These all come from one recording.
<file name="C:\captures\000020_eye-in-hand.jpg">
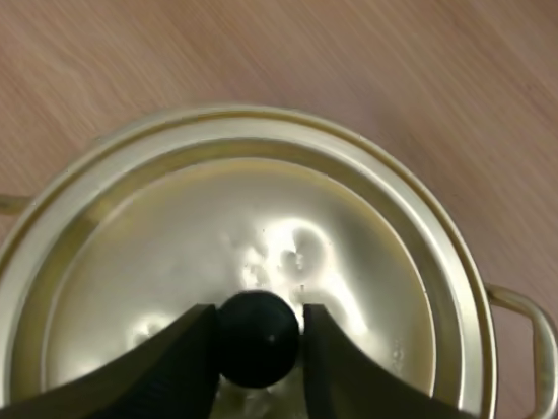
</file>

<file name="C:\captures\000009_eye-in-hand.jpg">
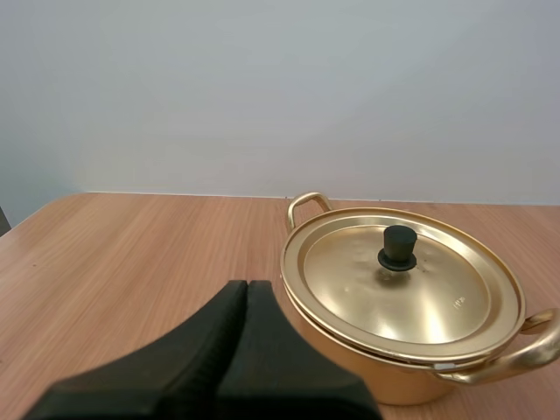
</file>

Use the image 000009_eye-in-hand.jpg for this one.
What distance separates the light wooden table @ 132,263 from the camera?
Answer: about 36.3 cm
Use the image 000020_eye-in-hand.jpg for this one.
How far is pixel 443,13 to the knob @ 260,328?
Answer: about 25.1 cm
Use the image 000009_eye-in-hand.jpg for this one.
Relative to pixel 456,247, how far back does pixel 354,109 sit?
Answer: about 15.7 cm
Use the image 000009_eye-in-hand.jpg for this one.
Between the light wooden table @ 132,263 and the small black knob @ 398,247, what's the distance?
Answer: about 27.6 cm
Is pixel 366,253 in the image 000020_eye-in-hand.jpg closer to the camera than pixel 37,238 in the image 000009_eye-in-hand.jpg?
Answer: yes
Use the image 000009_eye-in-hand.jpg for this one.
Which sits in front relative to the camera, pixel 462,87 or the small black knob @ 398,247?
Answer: the small black knob @ 398,247
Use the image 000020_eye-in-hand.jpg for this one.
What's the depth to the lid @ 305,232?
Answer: about 14.3 cm
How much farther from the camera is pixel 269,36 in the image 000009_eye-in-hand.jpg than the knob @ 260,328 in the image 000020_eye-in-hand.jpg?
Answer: 28.1 cm
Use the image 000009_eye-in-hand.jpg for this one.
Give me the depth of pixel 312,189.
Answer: about 49.6 cm
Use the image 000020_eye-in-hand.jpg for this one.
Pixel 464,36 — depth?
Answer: about 26.0 cm
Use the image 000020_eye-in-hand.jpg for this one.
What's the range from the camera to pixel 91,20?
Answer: about 23.0 cm
